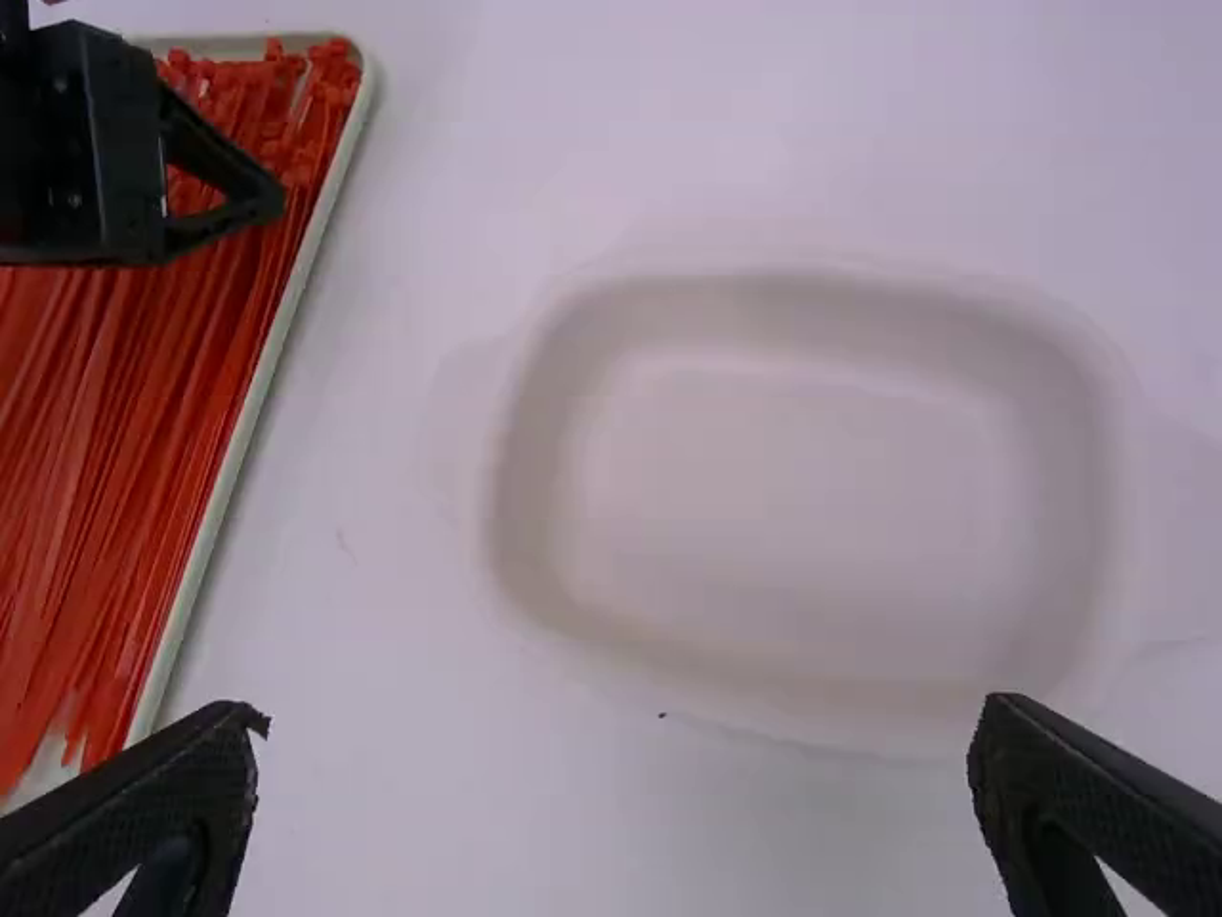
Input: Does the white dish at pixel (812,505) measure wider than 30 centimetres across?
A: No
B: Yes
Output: A: No
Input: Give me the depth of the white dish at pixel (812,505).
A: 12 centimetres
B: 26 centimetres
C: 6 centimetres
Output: B: 26 centimetres
